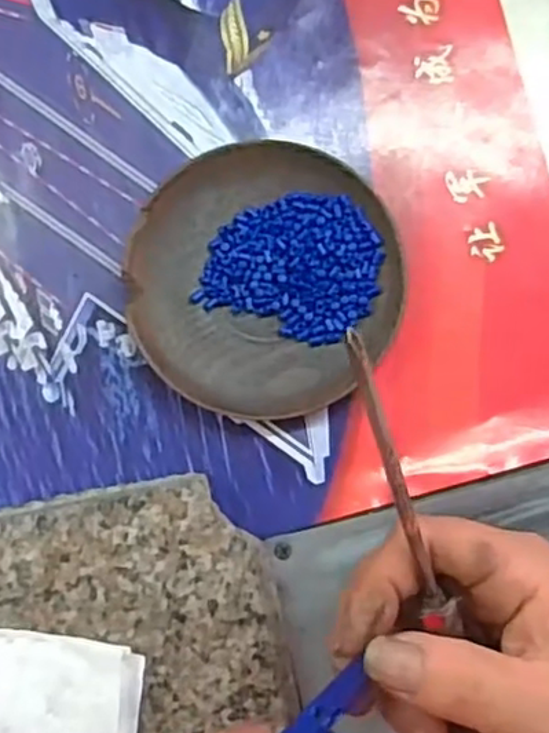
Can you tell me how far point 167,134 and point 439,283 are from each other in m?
0.14

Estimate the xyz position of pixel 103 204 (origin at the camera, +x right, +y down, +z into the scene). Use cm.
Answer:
(-7.5, -7.1, 35.0)

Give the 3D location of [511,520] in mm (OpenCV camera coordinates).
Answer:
(102, 66, 335)

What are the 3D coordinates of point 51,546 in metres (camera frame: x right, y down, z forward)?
(-0.089, 0.072, 0.320)

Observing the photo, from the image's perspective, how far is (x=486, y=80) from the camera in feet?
1.15

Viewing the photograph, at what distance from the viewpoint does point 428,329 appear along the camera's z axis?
34.9cm

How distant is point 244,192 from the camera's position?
34.0cm

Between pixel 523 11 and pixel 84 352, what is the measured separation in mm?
251

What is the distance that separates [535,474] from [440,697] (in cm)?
14.4

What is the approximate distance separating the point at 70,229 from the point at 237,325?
0.278ft

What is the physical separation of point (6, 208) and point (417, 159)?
0.18 meters

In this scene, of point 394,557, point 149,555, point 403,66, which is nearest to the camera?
point 394,557

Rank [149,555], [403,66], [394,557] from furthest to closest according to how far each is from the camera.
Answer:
[403,66] → [149,555] → [394,557]

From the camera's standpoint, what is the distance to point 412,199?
1.146 ft

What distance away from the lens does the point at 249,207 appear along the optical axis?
34.1 cm

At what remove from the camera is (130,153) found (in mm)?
352

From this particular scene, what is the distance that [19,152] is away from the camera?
35.1 centimetres

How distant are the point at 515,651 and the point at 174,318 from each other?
187 mm

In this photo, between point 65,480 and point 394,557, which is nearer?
point 394,557

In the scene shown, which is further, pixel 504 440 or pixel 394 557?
pixel 504 440

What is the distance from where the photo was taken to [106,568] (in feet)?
1.05

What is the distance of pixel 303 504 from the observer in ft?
1.12
